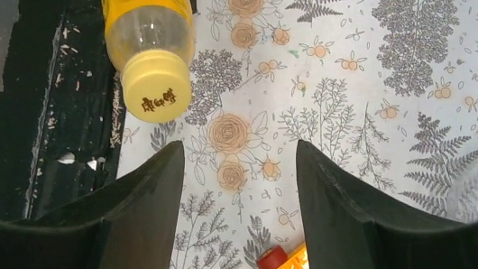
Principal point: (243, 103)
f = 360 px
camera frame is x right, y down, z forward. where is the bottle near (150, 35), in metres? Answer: (-0.045, -0.032, 0.169)
